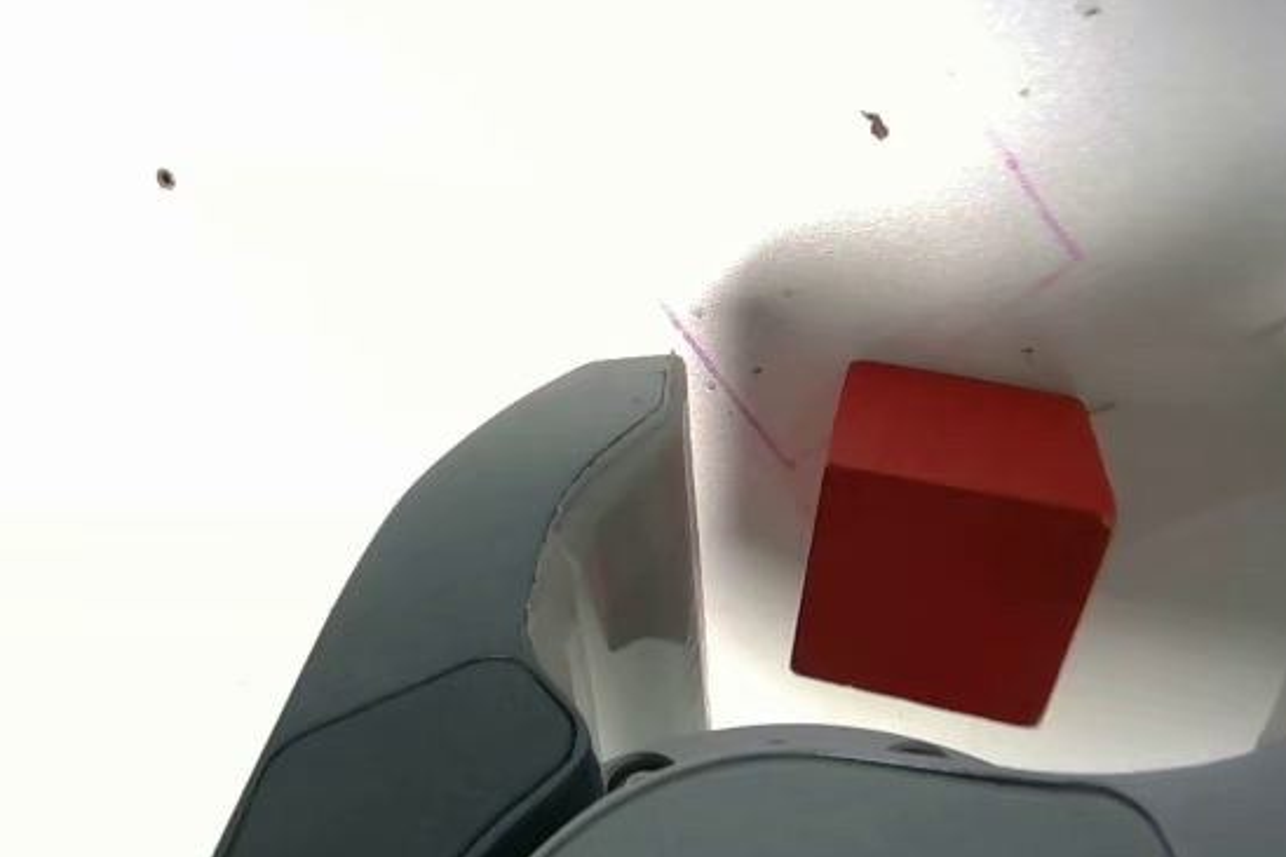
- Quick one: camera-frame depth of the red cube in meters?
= 0.131
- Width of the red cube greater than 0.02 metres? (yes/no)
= yes
